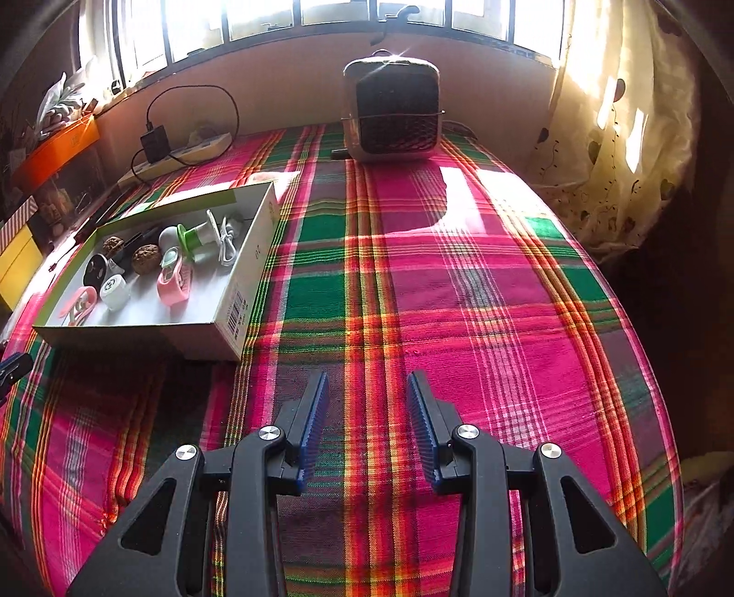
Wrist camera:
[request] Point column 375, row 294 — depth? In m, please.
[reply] Approximately 0.176 m.
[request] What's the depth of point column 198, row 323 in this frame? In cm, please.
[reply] It's roughly 11.9 cm from the lens.
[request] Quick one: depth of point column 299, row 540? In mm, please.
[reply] I'd estimate 88 mm.
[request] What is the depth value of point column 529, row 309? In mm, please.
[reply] Approximately 164 mm.
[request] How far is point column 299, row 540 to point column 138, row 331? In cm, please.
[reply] 13.6 cm or so.
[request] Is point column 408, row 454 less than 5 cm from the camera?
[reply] No
